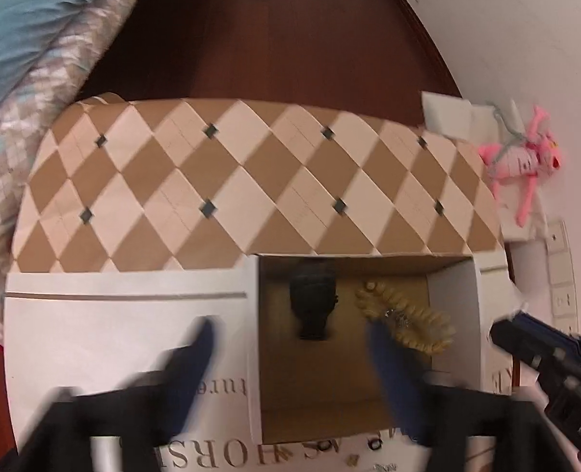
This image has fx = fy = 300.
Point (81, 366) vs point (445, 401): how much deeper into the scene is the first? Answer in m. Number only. 0.131
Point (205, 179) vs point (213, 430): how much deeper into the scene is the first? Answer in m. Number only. 0.061
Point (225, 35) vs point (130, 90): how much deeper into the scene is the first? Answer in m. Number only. 0.136
